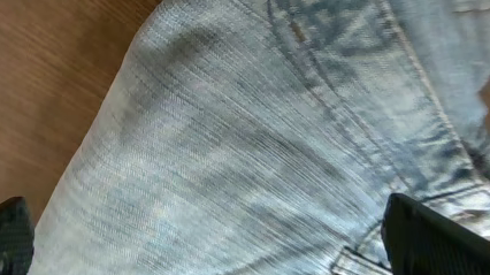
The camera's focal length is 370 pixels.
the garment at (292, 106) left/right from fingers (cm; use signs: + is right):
3.0
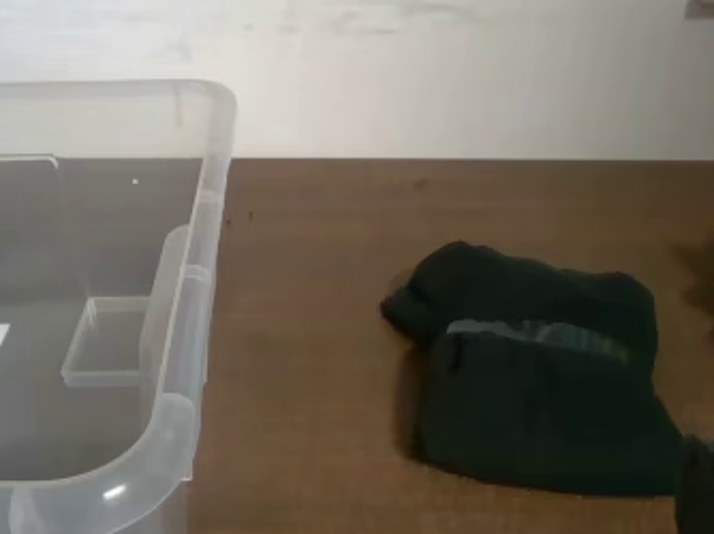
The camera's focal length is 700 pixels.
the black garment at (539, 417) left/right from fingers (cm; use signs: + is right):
11.2
